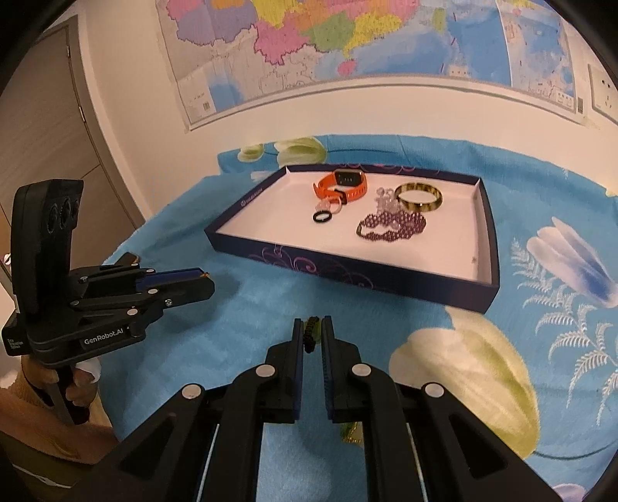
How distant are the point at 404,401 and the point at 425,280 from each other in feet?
0.34

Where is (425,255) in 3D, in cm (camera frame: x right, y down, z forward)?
(10.4, -1.0, 19.6)

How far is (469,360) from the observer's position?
0.12 meters

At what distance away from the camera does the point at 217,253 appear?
0.27 meters

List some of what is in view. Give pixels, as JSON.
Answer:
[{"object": "dark cord", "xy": [308, 333]}]

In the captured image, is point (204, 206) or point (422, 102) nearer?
point (422, 102)

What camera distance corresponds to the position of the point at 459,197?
0.25m

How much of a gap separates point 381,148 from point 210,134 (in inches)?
18.40

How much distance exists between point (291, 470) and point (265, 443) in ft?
0.08

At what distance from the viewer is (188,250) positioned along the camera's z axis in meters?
0.29

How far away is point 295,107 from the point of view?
0.39m

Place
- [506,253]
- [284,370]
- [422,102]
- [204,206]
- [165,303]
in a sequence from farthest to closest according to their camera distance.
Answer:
[204,206], [422,102], [506,253], [165,303], [284,370]

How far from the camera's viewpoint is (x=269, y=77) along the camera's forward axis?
1.184 feet

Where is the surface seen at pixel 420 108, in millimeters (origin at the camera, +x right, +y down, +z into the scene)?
(179, -258, 291)

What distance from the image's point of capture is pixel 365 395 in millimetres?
67

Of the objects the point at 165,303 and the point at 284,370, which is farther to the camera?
the point at 165,303

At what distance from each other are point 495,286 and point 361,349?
101mm

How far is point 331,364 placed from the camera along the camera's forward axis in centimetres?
8.2
